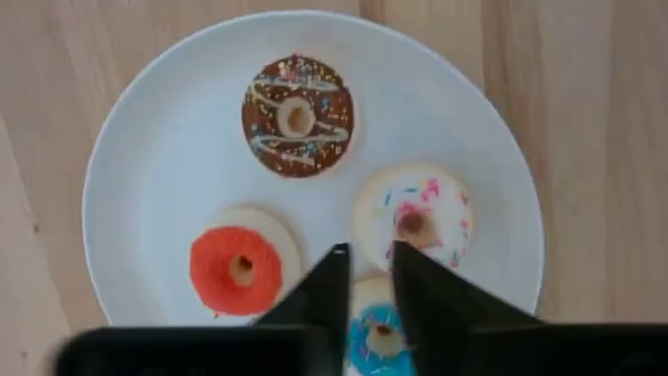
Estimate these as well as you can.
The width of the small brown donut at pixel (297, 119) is 47 mm.
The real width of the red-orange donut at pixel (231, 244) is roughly 40 mm.
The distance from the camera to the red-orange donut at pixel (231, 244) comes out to 147 mm.
